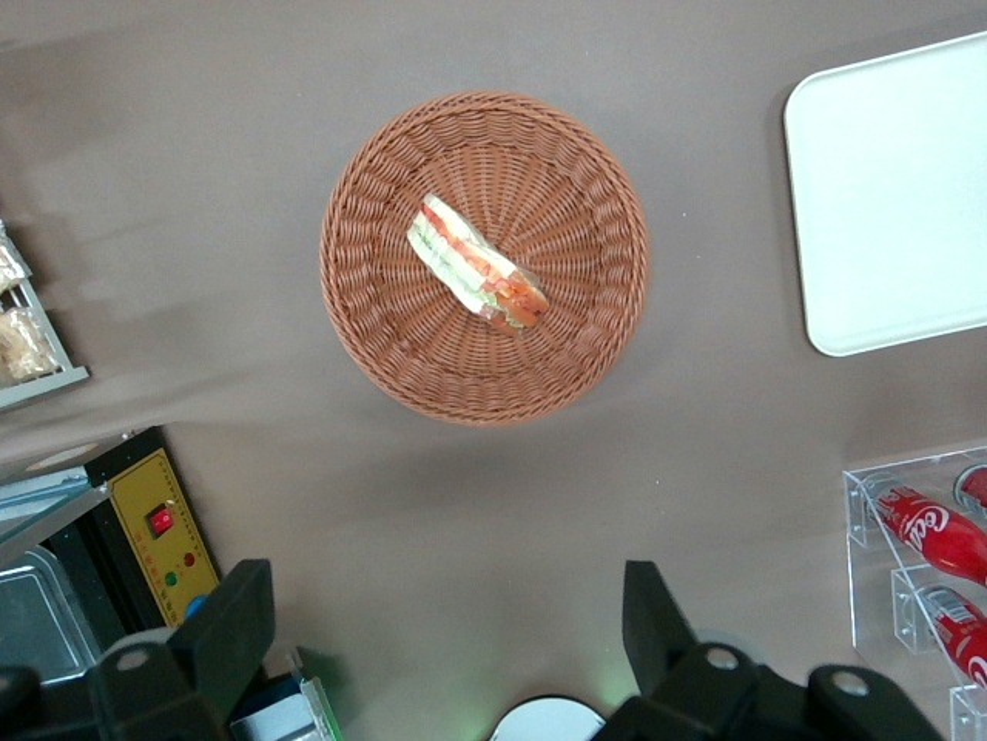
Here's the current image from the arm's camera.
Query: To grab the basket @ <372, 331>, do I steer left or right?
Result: left
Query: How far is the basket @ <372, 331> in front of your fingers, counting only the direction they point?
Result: ~41.7 centimetres
